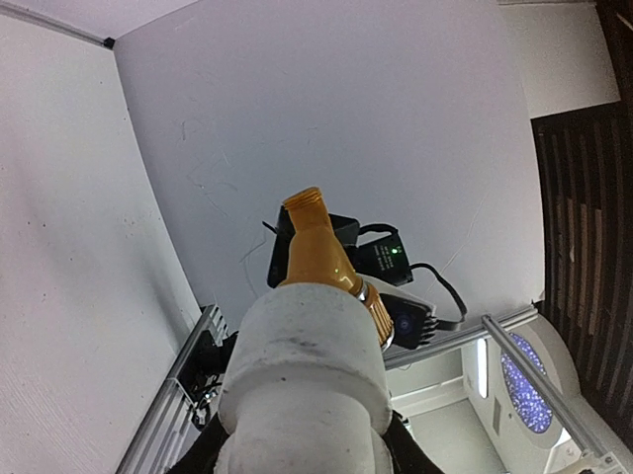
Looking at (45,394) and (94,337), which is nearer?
(45,394)

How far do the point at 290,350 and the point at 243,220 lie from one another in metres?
0.739

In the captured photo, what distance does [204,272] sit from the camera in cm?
83.0

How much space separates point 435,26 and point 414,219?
18.85 inches

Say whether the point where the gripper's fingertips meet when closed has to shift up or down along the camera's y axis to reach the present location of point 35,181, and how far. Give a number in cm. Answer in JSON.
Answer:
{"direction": "up", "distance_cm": 12.4}

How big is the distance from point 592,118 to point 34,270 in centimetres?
239.9

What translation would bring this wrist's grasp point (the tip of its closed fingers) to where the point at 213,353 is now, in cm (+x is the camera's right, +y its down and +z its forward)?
(-20.7, 21.5, 58.8)

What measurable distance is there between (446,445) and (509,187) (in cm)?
508.3

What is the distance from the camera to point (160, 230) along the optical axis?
0.736 m

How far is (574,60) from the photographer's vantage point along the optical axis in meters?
1.105

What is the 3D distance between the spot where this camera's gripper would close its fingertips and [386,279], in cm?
26.3

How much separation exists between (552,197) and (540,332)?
1209 millimetres

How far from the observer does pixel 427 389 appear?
16.058ft

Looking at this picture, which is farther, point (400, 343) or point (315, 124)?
point (315, 124)

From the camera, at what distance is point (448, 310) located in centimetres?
85.6

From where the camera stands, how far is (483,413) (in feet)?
13.520

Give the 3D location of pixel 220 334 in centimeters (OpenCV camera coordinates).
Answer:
(-23.1, 27.1, 83.4)

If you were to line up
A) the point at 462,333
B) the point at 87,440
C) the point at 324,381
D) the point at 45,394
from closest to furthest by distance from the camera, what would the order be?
1. the point at 324,381
2. the point at 45,394
3. the point at 87,440
4. the point at 462,333

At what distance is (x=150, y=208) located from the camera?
2.335ft

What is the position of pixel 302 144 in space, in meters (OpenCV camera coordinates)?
(-0.014, -0.195, 0.746)

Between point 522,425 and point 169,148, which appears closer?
point 169,148

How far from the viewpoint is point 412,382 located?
15.890 ft

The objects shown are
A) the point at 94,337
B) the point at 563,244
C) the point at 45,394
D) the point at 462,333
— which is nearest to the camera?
the point at 45,394

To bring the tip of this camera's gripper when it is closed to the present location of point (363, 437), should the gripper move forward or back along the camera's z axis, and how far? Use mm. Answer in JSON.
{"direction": "back", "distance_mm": 34}

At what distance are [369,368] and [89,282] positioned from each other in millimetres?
521

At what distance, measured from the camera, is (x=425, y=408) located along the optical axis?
4.808 metres

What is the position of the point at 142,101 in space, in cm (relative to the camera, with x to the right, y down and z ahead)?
(-40.2, -31.6, 71.1)
